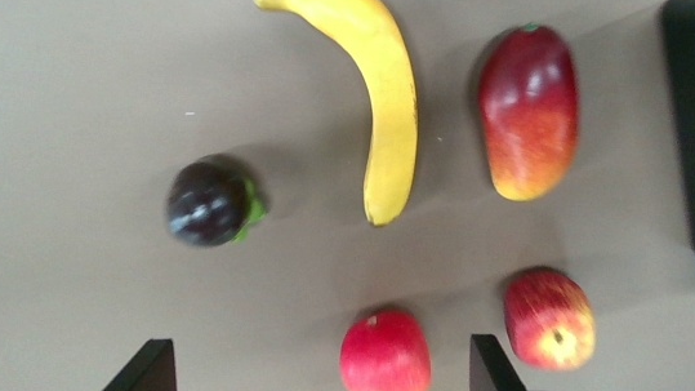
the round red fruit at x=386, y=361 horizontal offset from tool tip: Right: 3.2 cm.
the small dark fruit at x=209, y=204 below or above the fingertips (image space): Above.
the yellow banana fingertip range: 19.8 cm.
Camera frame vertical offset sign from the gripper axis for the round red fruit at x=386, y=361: Down.
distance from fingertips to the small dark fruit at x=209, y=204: 20.7 cm.
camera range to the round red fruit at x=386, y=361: 38.7 cm.
